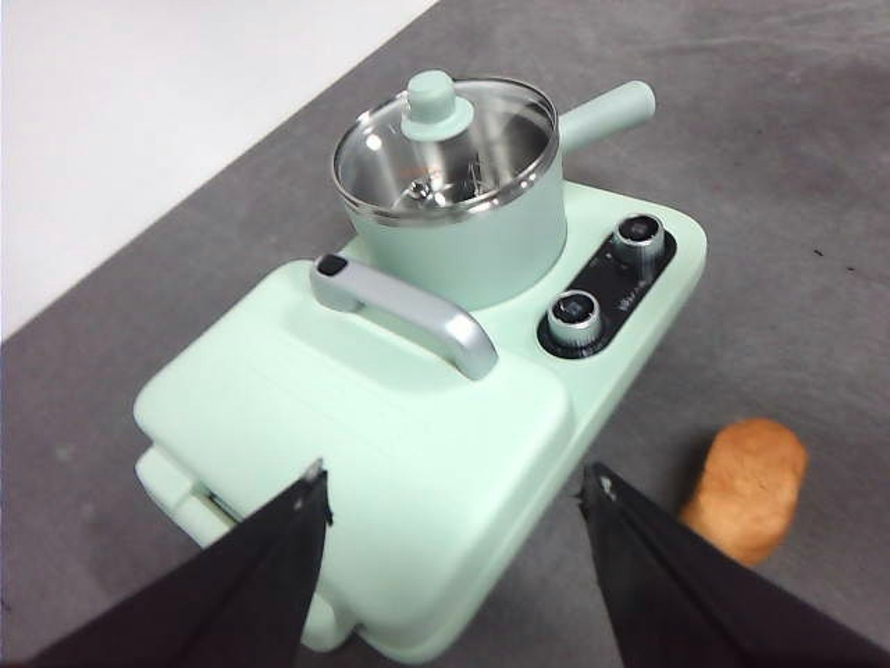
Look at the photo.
Sideways distance, fingertips to the lid? Give it in centimetres. Number only. Use signs: + is right. Answer: -0.7
How far ahead along the tool axis is the lid from the TCP? Give it in centimetres. Number only. Answer: 34.0
up or down in the cam view to aim at the lid Answer: up
